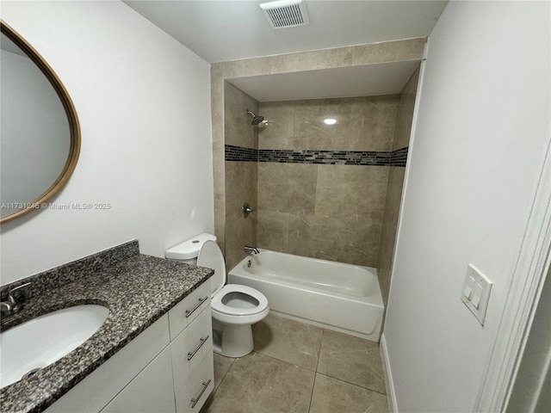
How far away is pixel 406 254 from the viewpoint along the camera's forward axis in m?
1.38

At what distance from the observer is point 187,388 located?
1.11 metres

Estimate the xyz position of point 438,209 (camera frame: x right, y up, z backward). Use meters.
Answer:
(0.72, -0.01, -0.98)

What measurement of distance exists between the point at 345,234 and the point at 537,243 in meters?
2.03

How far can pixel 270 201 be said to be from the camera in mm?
2678

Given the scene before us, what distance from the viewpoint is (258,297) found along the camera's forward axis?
5.89 feet

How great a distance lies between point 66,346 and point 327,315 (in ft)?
5.71

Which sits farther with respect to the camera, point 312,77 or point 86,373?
point 312,77

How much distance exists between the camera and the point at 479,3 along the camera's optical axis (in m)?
0.79

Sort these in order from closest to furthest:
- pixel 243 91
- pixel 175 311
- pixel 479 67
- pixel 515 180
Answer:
pixel 515 180
pixel 479 67
pixel 175 311
pixel 243 91

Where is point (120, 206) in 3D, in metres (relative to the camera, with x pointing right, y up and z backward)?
(-0.86, 0.00, -1.24)

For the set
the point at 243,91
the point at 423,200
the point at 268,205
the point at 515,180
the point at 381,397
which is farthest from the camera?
the point at 268,205

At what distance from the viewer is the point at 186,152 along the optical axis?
1.67m

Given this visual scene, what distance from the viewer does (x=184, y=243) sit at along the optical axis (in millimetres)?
1688

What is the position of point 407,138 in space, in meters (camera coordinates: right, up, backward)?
(0.96, 0.49, -1.60)

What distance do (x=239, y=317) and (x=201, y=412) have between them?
0.55 meters

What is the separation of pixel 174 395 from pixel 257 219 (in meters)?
1.90

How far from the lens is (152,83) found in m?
1.36

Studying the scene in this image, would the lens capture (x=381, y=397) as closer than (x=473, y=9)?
No

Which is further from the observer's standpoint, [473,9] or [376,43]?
[376,43]

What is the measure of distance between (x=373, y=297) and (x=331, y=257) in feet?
2.29

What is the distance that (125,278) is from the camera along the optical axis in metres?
1.10

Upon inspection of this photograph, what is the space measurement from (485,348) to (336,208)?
189 centimetres
